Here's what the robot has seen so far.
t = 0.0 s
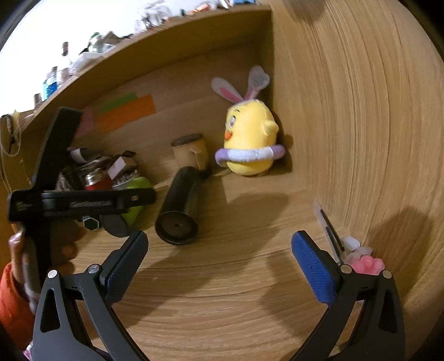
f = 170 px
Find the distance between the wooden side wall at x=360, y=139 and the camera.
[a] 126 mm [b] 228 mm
a
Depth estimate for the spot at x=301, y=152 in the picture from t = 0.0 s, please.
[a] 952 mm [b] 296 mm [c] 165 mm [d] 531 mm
b
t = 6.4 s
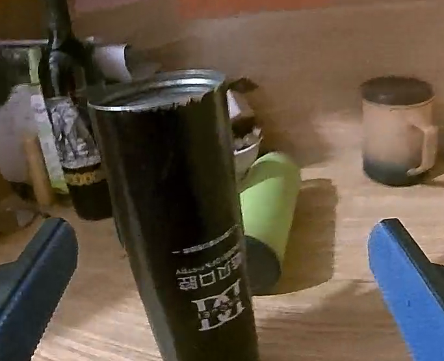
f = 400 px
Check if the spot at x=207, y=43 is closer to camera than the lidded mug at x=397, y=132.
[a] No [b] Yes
a
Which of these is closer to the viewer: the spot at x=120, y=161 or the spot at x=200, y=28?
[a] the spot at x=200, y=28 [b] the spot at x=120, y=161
b
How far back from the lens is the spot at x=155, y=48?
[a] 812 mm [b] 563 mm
b
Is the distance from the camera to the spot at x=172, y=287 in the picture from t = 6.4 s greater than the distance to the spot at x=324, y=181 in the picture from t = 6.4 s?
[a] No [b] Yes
a
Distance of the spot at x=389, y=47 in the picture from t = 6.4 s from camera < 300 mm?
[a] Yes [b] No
b
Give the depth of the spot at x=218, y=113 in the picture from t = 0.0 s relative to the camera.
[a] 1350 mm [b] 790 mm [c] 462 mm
c
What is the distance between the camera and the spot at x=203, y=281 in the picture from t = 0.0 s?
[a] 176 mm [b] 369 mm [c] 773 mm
a
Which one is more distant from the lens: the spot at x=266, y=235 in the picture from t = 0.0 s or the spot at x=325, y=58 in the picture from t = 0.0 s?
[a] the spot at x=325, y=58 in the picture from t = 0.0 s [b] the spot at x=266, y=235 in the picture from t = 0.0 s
b
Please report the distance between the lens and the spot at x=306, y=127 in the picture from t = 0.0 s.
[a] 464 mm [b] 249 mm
b
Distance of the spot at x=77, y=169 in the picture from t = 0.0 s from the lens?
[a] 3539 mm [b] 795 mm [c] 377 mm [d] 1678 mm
c
